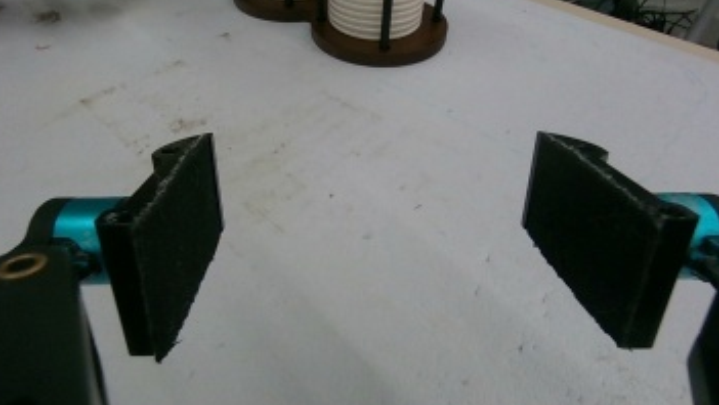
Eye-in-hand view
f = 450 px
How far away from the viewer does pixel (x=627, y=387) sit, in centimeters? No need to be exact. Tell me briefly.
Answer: Depth: 17 cm.
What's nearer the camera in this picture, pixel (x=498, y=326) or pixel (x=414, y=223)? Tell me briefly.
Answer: Pixel (x=498, y=326) is nearer.
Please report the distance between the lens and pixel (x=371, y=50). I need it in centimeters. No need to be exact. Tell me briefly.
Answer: 31 cm.
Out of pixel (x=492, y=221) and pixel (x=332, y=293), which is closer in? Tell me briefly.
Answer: That would be pixel (x=332, y=293).
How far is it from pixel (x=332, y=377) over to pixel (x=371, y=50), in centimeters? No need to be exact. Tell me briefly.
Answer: They're about 23 cm apart.
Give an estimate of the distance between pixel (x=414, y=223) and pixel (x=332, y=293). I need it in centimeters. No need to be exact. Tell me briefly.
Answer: Roughly 6 cm in a straight line.
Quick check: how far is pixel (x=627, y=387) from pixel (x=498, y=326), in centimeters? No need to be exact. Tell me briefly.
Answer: Estimated: 5 cm.
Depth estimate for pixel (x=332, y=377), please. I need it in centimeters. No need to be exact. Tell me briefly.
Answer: Estimated at 17 cm.
